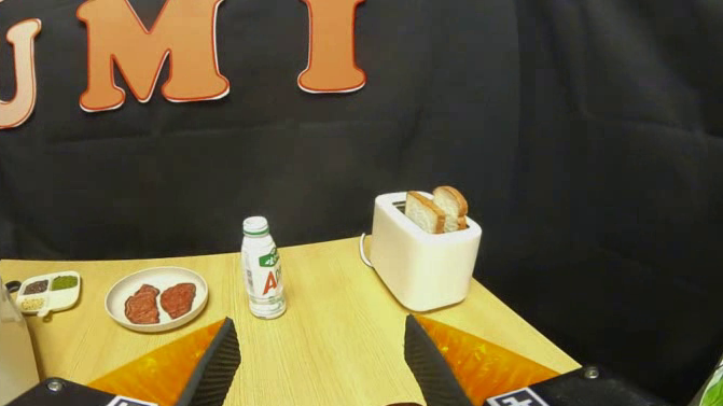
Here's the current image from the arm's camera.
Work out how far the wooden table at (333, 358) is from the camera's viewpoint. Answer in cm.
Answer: approximately 45.1 centimeters
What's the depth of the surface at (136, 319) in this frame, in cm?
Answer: approximately 47.7 centimeters
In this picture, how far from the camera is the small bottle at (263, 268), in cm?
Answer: approximately 48.8 centimeters
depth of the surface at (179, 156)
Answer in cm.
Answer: approximately 71.3 centimeters
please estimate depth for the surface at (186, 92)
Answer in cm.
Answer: approximately 66.0 centimeters
